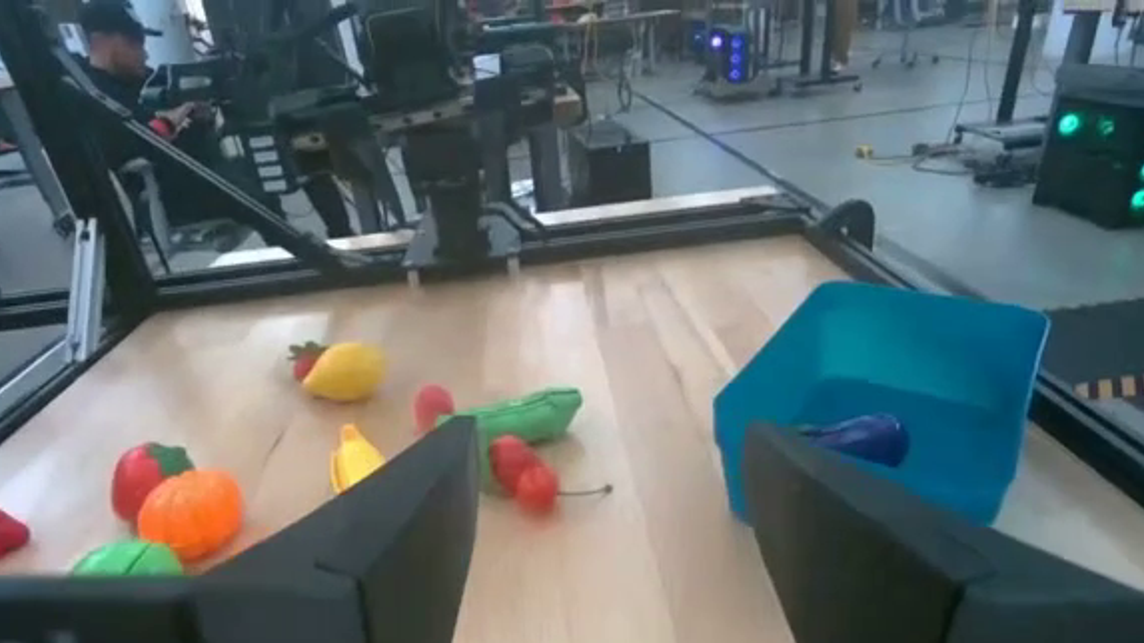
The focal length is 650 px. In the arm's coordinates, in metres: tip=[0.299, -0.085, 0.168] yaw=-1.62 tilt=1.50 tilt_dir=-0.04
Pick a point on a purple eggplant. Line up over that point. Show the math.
Purple eggplant: at (869, 438)
Where the gripper would land: below the image
Gap right in the image ≈ 0.148 m
Gap up in the image ≈ 0.207 m
Image right, in the arm's axes = (cos(yaw), sin(yaw)) = (cos(-1.62), sin(-1.62)) = (-0.049, -0.999)
Image up, in the arm's axes = (-sin(yaw), cos(yaw)) = (0.999, -0.049)
Move = gap right × image right + gap up × image up = 0.148 × (-0.049, -0.999) + 0.207 × (0.999, -0.049) = (0.200, -0.158) m
New position = tip + move = (0.299, -0.085) + (0.200, -0.158) = (0.499, -0.243) m
Length of the move = √(0.200² + (-0.158)²) = 0.255 m
Lined up before the move (within 0.02 m)? 0.255 ≥ 0.02, so no
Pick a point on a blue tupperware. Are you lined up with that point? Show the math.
Blue tupperware: at (927, 358)
Where the gripper would land: below the image
Gap right in the image ≈ 0.218 m
Gap up in the image ≈ 0.285 m
Image right, in the arm's axes = (cos(yaw), sin(yaw)) = (cos(-1.62), sin(-1.62)) = (-0.049, -0.999)
Image up, in the arm's axes = (-sin(yaw), cos(yaw)) = (0.999, -0.049)
Move = gap right × image right + gap up × image up = 0.218 × (-0.049, -0.999) + 0.285 × (0.999, -0.049) = (0.274, -0.232) m
New position = tip + move = (0.299, -0.085) + (0.274, -0.232) = (0.573, -0.317) m
Length of the move = √(0.274² + (-0.232)²) = 0.359 m
Lined up (within 0.02 m)? 0.359 ≥ 0.02, so no
